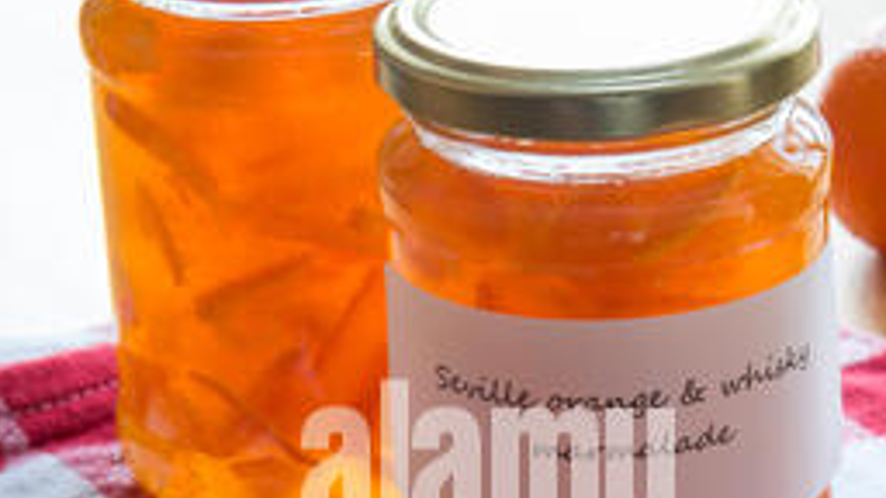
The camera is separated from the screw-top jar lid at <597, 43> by 55.4 cm.
